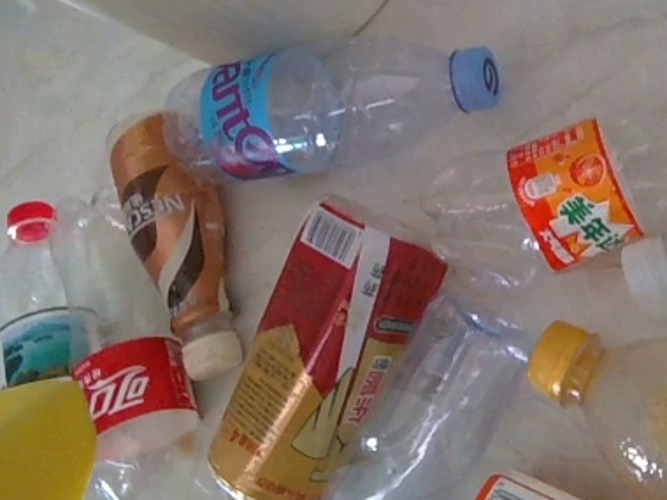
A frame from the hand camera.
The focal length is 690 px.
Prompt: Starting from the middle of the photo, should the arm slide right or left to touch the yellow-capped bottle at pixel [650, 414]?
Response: right

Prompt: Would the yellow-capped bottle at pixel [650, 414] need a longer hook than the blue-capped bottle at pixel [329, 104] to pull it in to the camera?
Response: no

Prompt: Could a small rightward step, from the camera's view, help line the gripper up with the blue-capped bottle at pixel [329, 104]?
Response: no

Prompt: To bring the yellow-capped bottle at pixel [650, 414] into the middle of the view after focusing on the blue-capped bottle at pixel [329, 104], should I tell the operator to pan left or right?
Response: right

